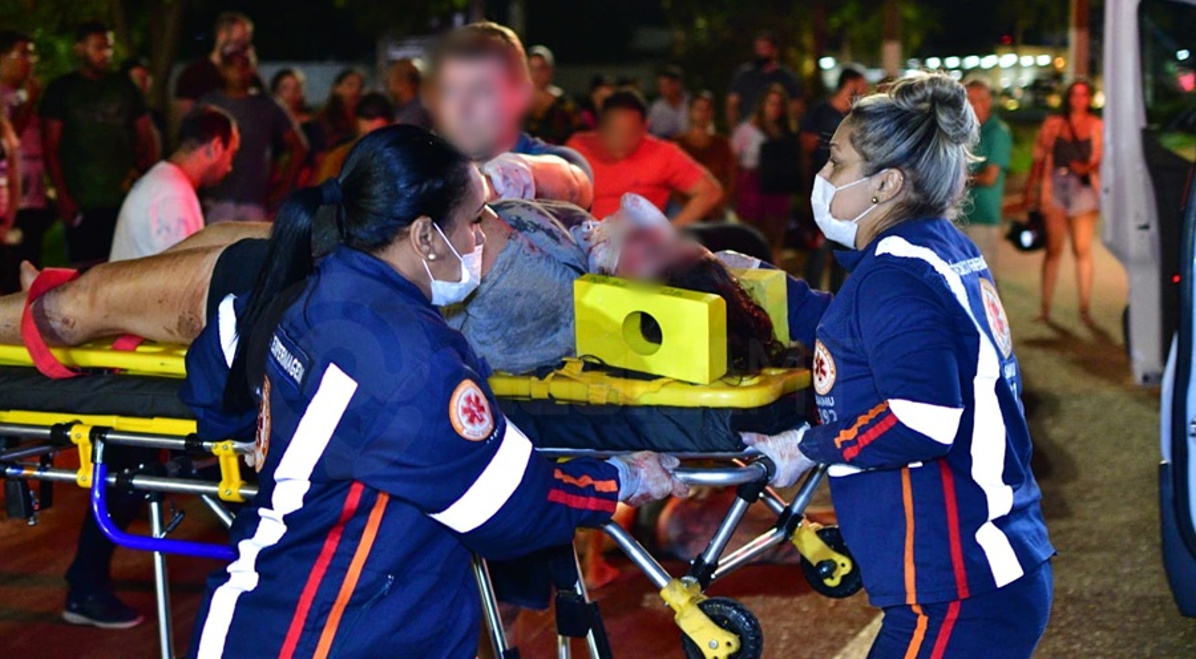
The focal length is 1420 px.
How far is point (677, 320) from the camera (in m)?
3.246
